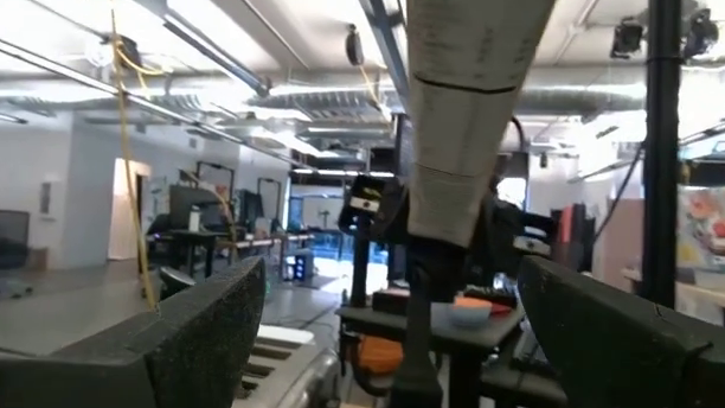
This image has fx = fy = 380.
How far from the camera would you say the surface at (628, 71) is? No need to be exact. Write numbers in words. three hundred sixteen centimetres
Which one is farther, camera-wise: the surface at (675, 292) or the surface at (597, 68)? the surface at (597, 68)
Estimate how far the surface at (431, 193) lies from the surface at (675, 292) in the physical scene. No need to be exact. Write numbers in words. sixty-one centimetres
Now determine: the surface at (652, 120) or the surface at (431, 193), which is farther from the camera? the surface at (652, 120)
